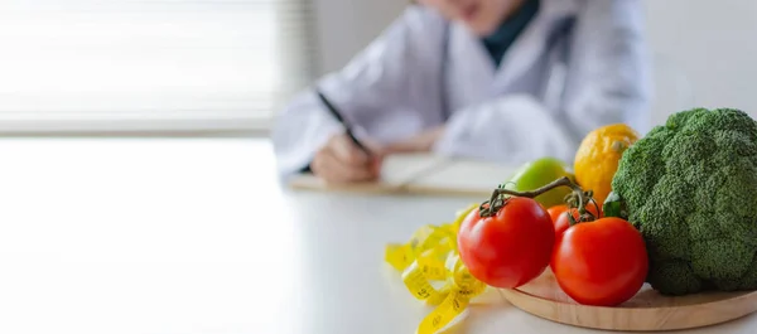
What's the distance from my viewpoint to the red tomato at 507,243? ~105.2 cm
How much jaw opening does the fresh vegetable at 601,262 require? ~7.1 cm
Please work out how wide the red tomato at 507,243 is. ~7.3 cm
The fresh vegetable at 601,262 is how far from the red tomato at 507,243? ~7.2 cm
